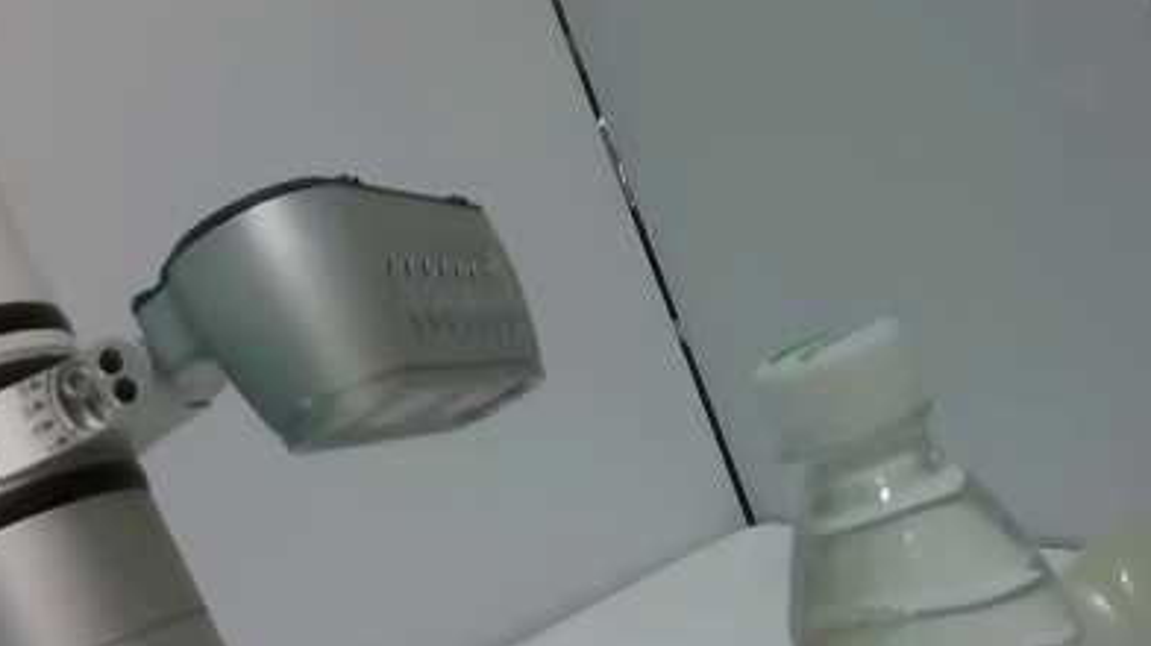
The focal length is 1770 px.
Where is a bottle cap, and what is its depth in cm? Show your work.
Position in the image: (841, 386)
Edges: (770, 414), (909, 359)
Span in pixels = √((909 − 770)² + (414 − 359)²) = 149 px
Physical span ≈ 2.9 cm
Distance from the camera = focal length × physical span / span in pixels = 1770 × 2.9 / 149 = 34.4 cm
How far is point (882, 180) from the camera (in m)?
0.753
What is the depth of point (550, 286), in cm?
91.9
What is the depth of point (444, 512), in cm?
88.8
